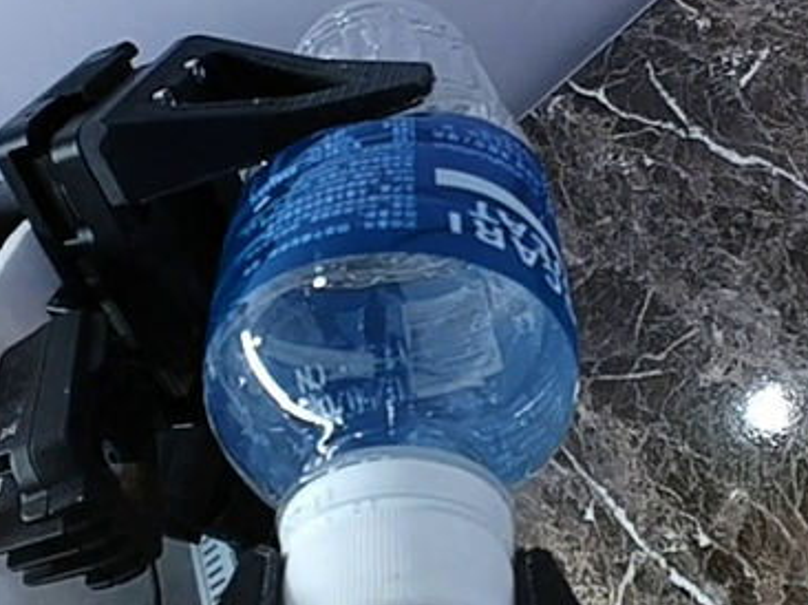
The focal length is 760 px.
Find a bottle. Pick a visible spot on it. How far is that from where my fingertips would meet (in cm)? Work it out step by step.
Where the fingertips would meet: at (399, 583), depth ≈ 9.4 cm
Bottle: at (396, 341), depth ≈ 10.9 cm
Ahead = object depth - fingertip depth = 10.9 - 9.4 = 1.5 cm
Right of the fingertips ≈ 0.0 cm
Down from the fingertips ≈ -3.1 cm
Straight-line distance = sqrt(ahead^2 + right^2 + down^2) = sqrt(1.5^2 + 0.0^2 + (-3.1)^2) = 3.4 cm
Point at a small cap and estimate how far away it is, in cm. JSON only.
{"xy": [396, 539], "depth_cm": 8.0}
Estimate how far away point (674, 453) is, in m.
0.39
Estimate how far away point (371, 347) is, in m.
0.11
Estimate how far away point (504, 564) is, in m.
0.08
